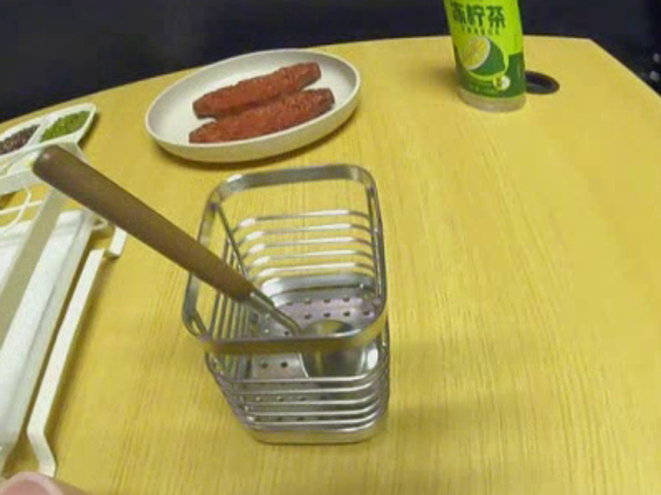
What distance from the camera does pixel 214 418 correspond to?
0.260m

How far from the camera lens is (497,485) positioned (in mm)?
212

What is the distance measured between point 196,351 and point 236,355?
0.108 meters

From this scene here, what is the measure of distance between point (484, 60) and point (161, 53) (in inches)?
17.57

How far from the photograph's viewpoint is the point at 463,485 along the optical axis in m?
0.215

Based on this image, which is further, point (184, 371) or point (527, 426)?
point (184, 371)

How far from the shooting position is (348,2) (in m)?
0.647

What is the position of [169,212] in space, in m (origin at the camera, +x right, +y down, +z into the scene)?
(-0.119, -0.032, 0.400)

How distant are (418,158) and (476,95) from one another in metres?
0.101

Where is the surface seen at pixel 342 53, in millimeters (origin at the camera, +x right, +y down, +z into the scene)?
(28, -248, 574)

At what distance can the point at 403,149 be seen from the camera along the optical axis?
1.363 ft

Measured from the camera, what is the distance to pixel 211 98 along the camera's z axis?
0.494 meters

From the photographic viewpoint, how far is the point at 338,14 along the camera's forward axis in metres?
0.657

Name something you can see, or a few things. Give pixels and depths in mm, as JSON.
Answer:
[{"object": "light wooden table", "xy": [582, 406], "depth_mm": 237}]

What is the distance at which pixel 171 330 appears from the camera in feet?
1.024

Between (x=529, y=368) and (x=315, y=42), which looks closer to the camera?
(x=529, y=368)

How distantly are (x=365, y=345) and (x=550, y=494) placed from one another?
11.9 centimetres
